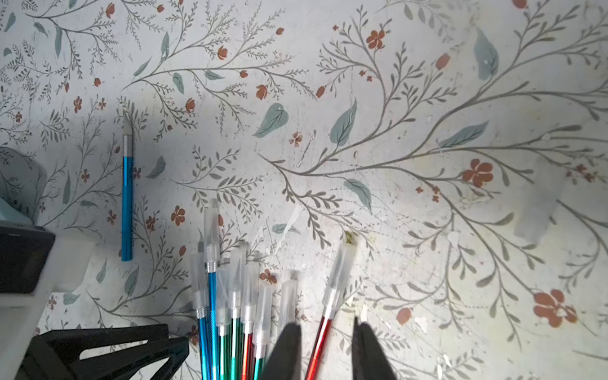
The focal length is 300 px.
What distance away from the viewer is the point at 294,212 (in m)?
0.228

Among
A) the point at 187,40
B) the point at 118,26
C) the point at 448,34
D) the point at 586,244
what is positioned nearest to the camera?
the point at 586,244

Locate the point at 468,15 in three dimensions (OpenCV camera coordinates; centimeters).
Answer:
(10.1, -10.1, 17.2)

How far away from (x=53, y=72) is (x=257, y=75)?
30.4cm

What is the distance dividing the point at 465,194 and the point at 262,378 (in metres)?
0.150

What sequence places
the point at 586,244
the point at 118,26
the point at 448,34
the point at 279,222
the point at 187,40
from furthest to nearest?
the point at 118,26
the point at 187,40
the point at 279,222
the point at 448,34
the point at 586,244

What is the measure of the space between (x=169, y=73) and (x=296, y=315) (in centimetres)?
23.4

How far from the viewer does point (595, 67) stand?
0.143 meters

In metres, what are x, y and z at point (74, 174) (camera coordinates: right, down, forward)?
(-0.252, -0.018, 0.359)

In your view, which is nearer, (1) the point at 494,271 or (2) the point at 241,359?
(1) the point at 494,271

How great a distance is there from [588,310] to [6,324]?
0.298 m

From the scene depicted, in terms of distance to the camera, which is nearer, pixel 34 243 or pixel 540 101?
pixel 540 101

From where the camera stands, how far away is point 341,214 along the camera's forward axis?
21.1 centimetres

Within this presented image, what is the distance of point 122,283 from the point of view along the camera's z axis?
0.317 meters

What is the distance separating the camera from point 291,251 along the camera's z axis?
9.01 inches

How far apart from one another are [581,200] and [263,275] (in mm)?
206

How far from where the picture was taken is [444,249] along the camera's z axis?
0.588 ft

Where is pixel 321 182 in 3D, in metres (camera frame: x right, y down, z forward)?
(0.014, -0.006, 0.218)

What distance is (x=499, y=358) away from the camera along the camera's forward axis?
0.166 m

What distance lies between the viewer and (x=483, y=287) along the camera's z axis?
6.68 inches

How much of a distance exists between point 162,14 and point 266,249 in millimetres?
239

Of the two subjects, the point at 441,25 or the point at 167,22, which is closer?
the point at 441,25

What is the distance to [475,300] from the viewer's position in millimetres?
172
